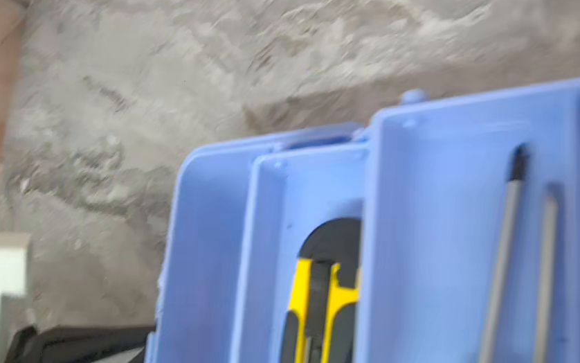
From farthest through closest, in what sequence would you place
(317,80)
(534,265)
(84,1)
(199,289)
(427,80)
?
(84,1) → (317,80) → (427,80) → (199,289) → (534,265)

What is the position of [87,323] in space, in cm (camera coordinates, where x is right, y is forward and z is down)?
(-21.0, 46.9, 13.8)

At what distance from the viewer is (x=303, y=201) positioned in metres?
0.247

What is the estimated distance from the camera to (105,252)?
0.477 m

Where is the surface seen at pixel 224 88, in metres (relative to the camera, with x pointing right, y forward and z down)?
(-0.061, 0.427, -0.078)

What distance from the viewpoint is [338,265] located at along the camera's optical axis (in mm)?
210

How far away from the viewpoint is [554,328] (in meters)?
0.162

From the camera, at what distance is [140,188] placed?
468 millimetres

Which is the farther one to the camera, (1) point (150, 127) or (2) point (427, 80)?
(1) point (150, 127)

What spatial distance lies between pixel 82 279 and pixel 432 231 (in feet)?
1.385

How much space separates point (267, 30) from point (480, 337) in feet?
1.018

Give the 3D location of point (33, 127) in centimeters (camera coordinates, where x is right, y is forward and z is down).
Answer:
(-36.2, 64.8, -6.9)

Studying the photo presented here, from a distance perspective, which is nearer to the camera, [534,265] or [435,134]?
[534,265]

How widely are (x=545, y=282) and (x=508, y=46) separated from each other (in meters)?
0.172

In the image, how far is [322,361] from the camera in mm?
201

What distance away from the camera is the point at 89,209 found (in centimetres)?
51.4

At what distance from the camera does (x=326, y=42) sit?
0.368m

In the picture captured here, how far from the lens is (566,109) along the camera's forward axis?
155mm

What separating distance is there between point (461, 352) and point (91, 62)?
0.558 metres

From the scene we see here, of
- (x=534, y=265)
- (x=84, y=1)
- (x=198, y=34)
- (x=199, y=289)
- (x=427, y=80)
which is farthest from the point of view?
(x=84, y=1)

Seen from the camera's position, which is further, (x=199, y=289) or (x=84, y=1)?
(x=84, y=1)

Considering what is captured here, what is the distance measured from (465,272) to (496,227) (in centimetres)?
2.0

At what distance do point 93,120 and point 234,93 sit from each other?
23.3 centimetres
